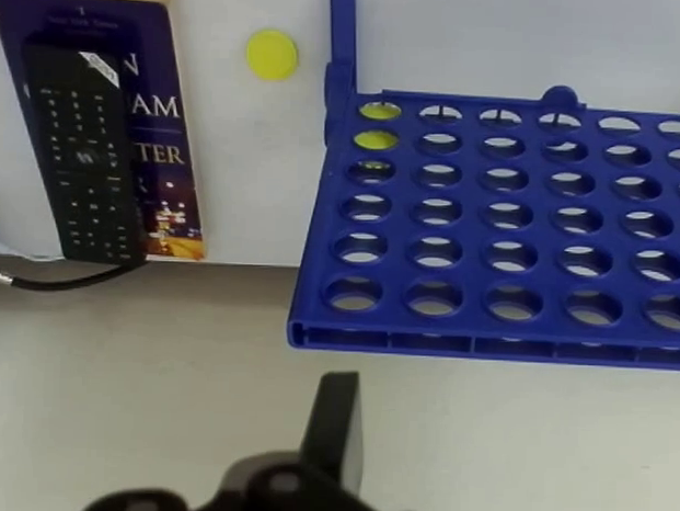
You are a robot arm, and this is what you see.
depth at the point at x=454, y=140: 45 centimetres
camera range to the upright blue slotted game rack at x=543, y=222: 39 centimetres
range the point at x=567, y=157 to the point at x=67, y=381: 40 centimetres
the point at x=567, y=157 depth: 44 centimetres
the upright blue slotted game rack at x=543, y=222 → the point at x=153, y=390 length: 34 centimetres
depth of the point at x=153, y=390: 61 centimetres
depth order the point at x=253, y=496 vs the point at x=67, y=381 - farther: The point at x=67, y=381
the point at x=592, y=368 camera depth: 62 centimetres
